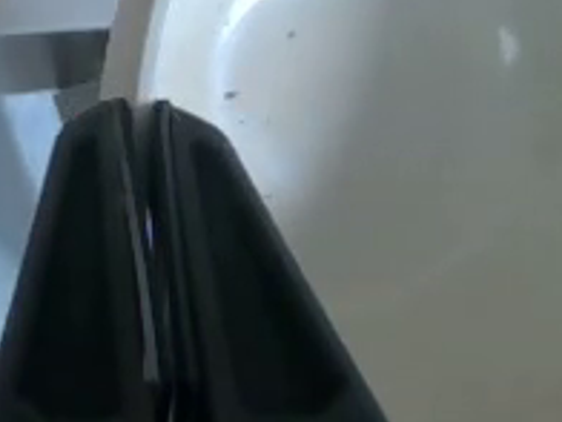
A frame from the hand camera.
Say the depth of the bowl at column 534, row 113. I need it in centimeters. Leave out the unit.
21.1
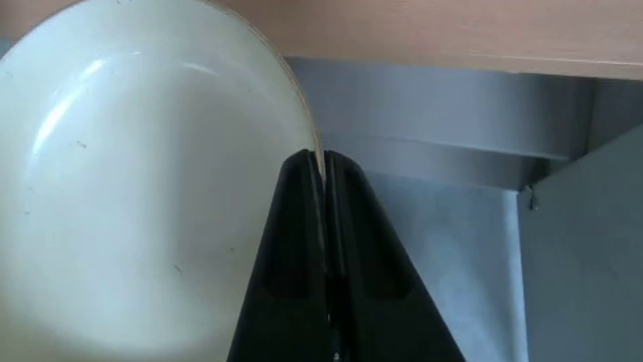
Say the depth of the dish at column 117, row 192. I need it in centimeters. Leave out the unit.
16.7
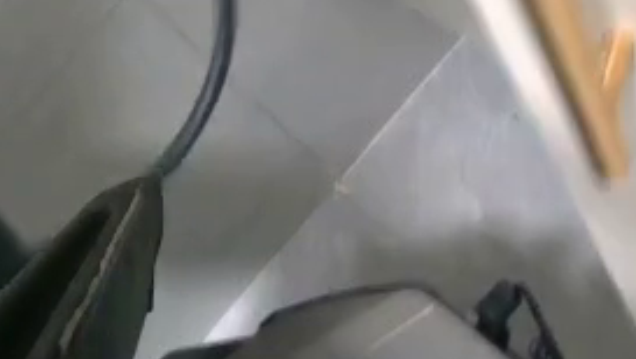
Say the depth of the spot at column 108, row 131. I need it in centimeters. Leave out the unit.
92.9
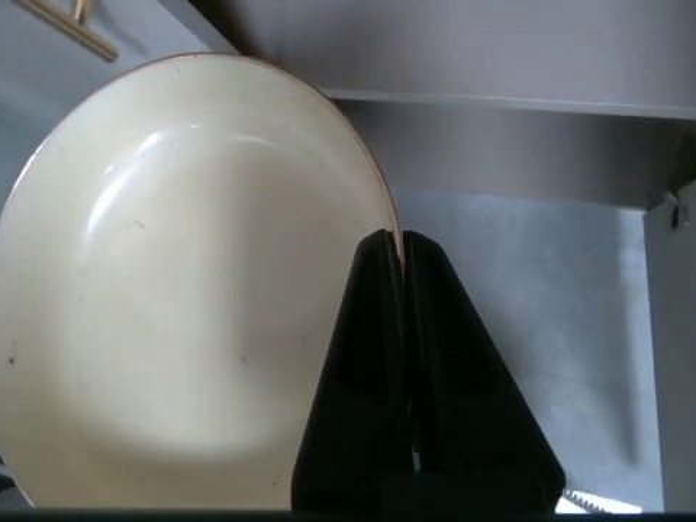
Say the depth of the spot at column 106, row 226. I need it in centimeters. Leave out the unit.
17.7
